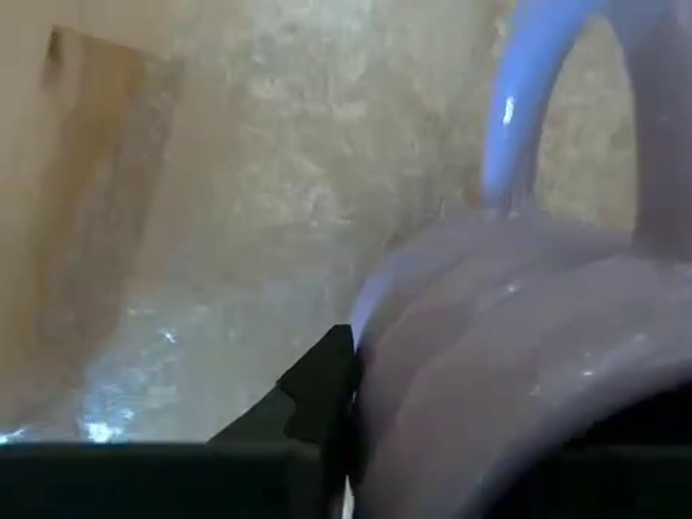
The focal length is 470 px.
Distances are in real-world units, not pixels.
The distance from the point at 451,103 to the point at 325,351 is 4 inches.
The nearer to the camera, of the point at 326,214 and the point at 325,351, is the point at 325,351.
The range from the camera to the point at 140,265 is 7 inches.
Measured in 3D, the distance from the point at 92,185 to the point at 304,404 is 5 inches.
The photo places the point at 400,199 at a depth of 7 inches.
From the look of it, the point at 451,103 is 7 inches from the camera.
